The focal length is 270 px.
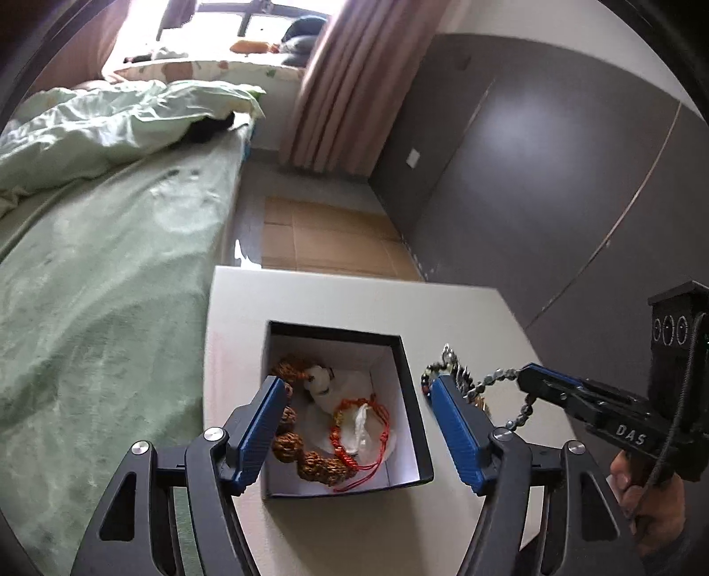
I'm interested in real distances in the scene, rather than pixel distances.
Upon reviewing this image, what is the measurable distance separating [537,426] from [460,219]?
0.870m

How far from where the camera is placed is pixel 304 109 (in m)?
1.161

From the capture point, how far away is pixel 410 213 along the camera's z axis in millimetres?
1267

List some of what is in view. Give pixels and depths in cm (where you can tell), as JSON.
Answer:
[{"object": "brown beaded bracelet", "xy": [319, 465]}, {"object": "white table", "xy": [355, 293], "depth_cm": 31.0}, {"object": "grey wardrobe wall", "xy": [554, 177], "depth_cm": 57.5}, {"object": "open black box", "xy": [410, 386], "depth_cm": 18.6}, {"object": "red cord bracelet", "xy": [355, 443]}, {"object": "white pouch", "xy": [328, 381], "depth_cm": 18.7}]

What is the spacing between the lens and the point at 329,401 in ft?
0.614

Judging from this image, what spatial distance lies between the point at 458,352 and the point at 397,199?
1.250 metres

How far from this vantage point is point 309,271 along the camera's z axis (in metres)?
0.966

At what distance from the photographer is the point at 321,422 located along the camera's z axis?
179mm

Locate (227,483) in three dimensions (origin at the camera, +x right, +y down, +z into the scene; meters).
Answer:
(-0.035, 0.048, 0.057)

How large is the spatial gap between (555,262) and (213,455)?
825 millimetres

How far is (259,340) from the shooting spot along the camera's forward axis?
228 millimetres

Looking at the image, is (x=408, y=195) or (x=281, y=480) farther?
(x=408, y=195)

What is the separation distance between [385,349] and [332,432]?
7.8cm

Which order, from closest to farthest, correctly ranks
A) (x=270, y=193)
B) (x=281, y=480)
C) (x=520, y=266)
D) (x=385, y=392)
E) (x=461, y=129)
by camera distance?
(x=281, y=480), (x=385, y=392), (x=520, y=266), (x=461, y=129), (x=270, y=193)

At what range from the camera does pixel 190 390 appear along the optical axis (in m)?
0.180

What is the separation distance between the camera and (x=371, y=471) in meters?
0.176

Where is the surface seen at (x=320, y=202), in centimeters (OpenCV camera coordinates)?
(-18.4, -54.3, 132.3)

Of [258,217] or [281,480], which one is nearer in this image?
[281,480]
